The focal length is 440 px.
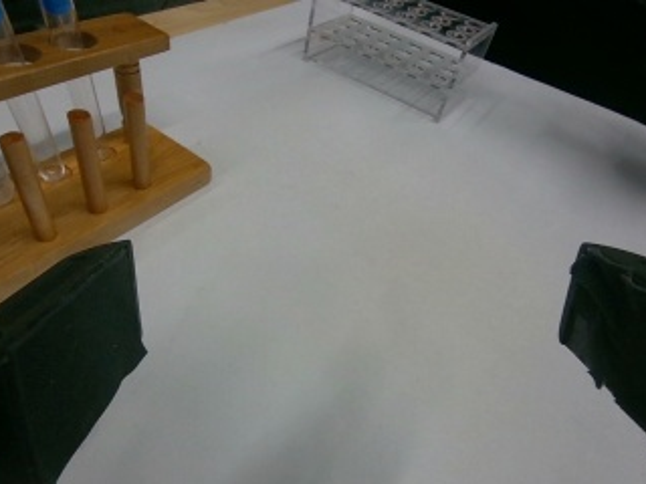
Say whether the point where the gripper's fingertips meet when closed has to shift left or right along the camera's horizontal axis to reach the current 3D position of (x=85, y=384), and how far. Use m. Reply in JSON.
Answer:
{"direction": "left", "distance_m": 0.046}

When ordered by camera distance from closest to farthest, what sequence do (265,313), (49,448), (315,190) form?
(49,448) → (265,313) → (315,190)

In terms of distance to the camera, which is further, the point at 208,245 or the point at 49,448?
the point at 208,245

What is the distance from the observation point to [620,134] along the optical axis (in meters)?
0.463

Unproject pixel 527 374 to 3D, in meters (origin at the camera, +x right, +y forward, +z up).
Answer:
(0.106, 0.231, -0.069)

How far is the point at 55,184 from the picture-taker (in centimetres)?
23.8

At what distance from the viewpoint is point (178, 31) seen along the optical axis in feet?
1.589

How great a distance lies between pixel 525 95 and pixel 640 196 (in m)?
0.169

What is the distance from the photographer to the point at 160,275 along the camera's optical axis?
228mm

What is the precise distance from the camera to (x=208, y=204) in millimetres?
272

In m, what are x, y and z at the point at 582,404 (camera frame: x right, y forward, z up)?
(0.130, 0.224, -0.082)

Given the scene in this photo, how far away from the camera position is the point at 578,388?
0.231 m

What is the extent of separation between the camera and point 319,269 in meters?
0.254

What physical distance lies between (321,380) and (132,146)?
6.09 inches

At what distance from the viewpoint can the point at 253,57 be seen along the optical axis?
0.428 meters

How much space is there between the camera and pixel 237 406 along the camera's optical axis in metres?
0.189

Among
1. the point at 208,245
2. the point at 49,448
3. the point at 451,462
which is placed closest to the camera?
the point at 49,448

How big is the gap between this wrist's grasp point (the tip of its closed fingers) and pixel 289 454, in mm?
107

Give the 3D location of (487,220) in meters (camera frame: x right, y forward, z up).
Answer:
(0.117, 0.317, 0.015)

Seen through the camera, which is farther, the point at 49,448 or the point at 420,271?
the point at 420,271

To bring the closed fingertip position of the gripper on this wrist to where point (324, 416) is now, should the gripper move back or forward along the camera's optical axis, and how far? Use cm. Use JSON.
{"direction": "forward", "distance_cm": 8.1}

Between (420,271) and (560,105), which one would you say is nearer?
(420,271)

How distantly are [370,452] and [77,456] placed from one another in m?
0.117

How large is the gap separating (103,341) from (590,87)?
24.34 inches

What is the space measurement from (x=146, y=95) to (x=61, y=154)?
111 mm

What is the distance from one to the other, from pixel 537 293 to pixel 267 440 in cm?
18.9

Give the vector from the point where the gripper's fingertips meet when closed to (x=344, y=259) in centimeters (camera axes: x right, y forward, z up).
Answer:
(0.6, 15.0, -0.4)
